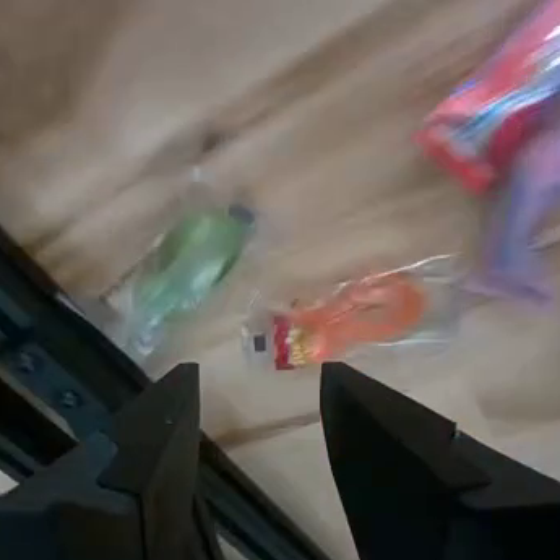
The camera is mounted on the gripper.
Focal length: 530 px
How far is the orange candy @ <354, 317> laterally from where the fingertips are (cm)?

Roughly 3.8 cm to the right.

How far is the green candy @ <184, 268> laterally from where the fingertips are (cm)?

Roughly 2.2 cm to the left.

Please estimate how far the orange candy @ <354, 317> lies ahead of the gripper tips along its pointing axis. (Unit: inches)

Approx. 3.1 in.

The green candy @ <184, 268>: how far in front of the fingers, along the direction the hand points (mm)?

75 mm from the fingertips.

